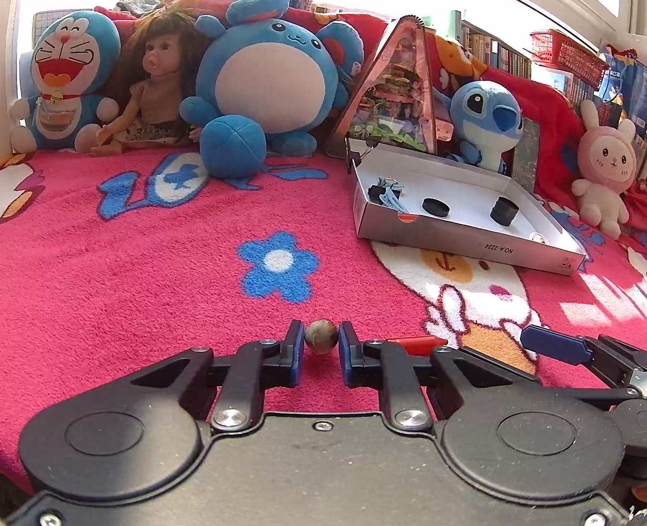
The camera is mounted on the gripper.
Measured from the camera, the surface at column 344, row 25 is 0.358 m away.
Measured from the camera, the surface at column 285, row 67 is 0.335 m away.
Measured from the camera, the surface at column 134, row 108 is 0.364 m away.
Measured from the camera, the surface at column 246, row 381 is 0.077 m away.
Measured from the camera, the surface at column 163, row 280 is 0.194 m away.
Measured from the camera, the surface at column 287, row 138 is 0.412 m away.
